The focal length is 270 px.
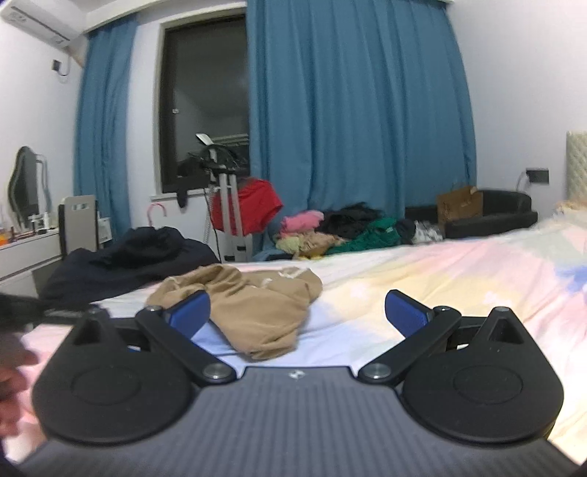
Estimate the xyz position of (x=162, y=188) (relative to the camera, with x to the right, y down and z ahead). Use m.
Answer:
(-1.006, -0.292, 1.814)

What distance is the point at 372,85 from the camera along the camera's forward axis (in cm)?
158.5

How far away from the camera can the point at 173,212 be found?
177.6cm

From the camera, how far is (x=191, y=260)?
0.680m

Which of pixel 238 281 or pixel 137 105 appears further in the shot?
pixel 137 105

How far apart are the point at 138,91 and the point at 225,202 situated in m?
1.371

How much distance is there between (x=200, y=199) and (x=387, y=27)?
1.859 meters

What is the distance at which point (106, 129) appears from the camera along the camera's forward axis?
1.545 meters

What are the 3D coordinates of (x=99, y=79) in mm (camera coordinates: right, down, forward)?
(-1580, -1181, 1470)

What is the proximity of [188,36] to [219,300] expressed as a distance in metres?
2.255

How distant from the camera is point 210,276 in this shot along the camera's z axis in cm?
45.2

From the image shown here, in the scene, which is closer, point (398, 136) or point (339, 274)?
point (339, 274)

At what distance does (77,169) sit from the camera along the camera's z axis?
1.573m

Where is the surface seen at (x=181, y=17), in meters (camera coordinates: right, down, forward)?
(-0.933, -1.673, 1.520)

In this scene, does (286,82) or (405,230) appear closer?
(405,230)

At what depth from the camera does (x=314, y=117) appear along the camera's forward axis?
64.02 inches

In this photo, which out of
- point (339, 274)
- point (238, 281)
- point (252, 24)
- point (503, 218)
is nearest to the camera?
point (238, 281)

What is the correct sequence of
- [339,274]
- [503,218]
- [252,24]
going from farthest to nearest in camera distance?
[252,24], [503,218], [339,274]

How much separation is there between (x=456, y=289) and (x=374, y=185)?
128.0 centimetres

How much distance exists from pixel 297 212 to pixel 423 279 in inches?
44.95

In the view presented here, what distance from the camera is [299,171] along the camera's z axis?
1631mm

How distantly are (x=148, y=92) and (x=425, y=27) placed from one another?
7.230 feet

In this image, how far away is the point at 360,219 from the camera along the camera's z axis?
4.814ft
